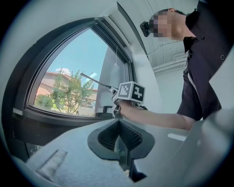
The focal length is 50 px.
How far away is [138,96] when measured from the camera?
0.584 ft

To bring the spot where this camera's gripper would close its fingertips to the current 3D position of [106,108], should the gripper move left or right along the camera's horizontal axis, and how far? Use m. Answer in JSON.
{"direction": "left", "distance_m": 0.072}

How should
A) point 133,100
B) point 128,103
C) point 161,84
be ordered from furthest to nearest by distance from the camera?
point 161,84, point 128,103, point 133,100

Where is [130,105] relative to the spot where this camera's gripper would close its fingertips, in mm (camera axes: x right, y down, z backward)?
(43, -3, -101)

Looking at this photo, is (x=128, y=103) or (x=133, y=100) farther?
(x=128, y=103)

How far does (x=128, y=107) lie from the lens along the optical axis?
20.4cm

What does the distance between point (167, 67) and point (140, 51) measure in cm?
152.2

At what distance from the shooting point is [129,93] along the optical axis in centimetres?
17.1

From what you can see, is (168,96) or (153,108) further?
(168,96)

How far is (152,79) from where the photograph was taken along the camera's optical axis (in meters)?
0.561

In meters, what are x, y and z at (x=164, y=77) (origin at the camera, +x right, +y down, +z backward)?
(1.794, -0.562, -1.676)

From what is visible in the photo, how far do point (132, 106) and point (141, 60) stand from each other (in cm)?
80.6

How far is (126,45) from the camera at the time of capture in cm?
68.7

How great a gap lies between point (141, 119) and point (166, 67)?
2314 mm

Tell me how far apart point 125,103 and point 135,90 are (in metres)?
0.070

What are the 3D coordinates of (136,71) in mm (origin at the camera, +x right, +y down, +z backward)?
(268, -295, -721)

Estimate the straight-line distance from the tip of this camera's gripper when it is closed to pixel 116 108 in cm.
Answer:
13.0

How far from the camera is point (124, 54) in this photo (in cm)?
63.4

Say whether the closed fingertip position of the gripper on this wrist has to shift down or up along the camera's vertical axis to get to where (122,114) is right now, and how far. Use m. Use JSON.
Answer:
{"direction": "down", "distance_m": 0.039}

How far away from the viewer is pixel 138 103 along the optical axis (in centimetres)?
18.8

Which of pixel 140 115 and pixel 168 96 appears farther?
pixel 168 96

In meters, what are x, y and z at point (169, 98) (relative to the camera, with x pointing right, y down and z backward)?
(1.721, 0.204, -1.448)

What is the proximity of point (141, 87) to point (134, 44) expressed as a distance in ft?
4.218

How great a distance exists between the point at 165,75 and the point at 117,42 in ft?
7.192

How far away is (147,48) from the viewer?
1.162 meters

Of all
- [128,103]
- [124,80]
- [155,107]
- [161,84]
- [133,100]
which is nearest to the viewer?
[133,100]

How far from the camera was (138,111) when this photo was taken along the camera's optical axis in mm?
185
